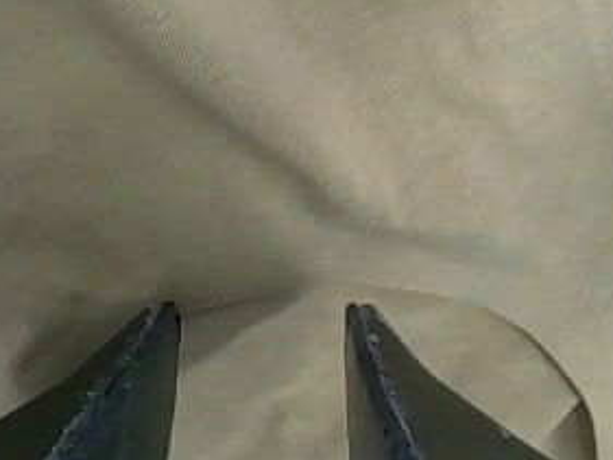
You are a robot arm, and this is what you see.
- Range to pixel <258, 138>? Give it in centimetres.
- about 14.4 centimeters
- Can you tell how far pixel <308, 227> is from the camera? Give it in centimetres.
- about 15.7 centimeters
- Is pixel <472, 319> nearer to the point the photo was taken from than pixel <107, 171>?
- nope
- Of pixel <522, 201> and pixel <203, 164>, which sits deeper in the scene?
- pixel <522, 201>
